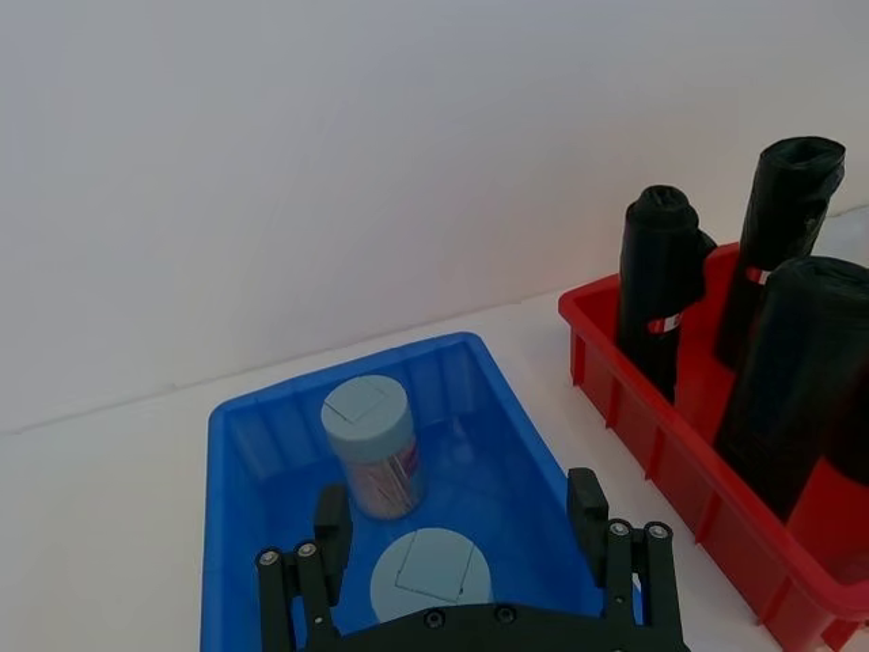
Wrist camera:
Input: Does the smooth matt grey-blue lid at (367, 417) measure less than 59 millimeters from side to side? Return a boolean.
Output: true
Input: Depth reading at the smooth matt grey-blue lid at (367, 417)? Use mm. A rough figure will do. Leave out the unit.
Output: 289
